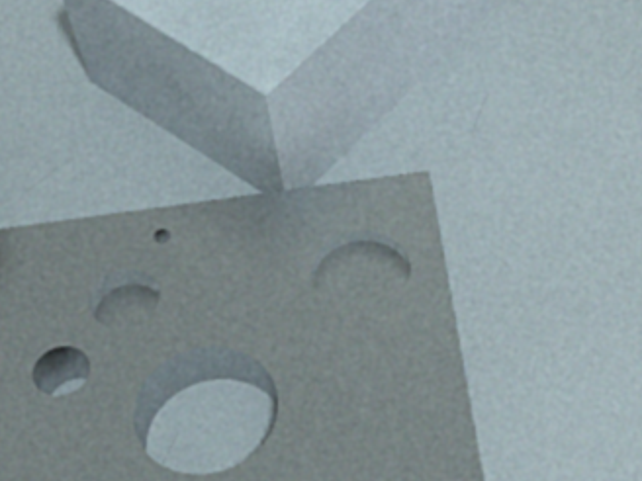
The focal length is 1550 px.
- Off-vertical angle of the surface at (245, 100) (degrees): 0
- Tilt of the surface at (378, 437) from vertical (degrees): 90
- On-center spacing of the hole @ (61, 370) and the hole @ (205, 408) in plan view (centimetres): 4.3
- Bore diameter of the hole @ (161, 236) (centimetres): 0.5
